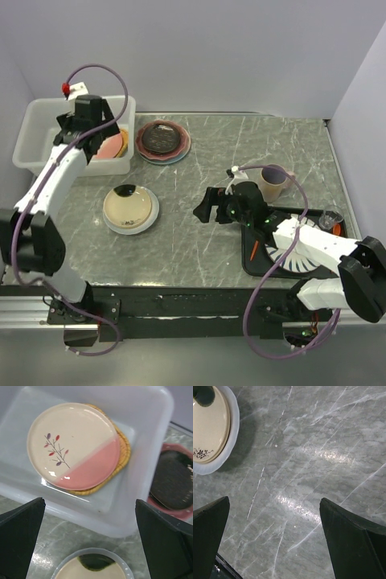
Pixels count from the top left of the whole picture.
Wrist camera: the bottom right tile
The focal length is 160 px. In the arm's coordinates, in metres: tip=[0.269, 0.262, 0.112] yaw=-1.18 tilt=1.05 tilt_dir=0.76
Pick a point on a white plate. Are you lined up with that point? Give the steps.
White plate: pixel (230, 442)
Going straight down, the gripper lands at: (312, 498)
Gap right in the picture ≈ -0.136 m
Gap up in the picture ≈ 0.097 m
Picture right, in the arm's axes = (cos(yaw), sin(yaw)) = (cos(-1.18), sin(-1.18)) = (0.381, -0.925)
Picture up, in the arm's axes = (-sin(yaw), cos(yaw)) = (0.925, 0.381)
Move = gap right * picture right + gap up * picture up = -0.136 * (0.381, -0.925) + 0.097 * (0.925, 0.381) = (0.038, 0.163) m
Goal = tip + move = (0.269, 0.262) + (0.038, 0.163) = (0.307, 0.425) m
Length of the move = sqrt(0.038^2 + 0.163^2) = 0.167 m
Lined up (within 0.02 m)? 0.167 >= 0.02, so no
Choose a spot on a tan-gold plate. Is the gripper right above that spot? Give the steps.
Tan-gold plate: pixel (203, 424)
Going straight down, the gripper lands at: (312, 498)
Gap right in the picture ≈ -0.214 m
Gap up in the picture ≈ 0.149 m
Picture right, in the arm's axes = (cos(yaw), sin(yaw)) = (cos(-1.18), sin(-1.18)) = (0.381, -0.925)
Picture up, in the arm's axes = (-sin(yaw), cos(yaw)) = (0.925, 0.381)
Move = gap right * picture right + gap up * picture up = -0.214 * (0.381, -0.925) + 0.149 * (0.925, 0.381) = (0.056, 0.255) m
Goal = tip + move = (0.269, 0.262) + (0.056, 0.255) = (0.325, 0.517) m
Length of the move = sqrt(0.056^2 + 0.255^2) = 0.261 m
Lined up (within 0.02 m)? 0.261 >= 0.02, so no
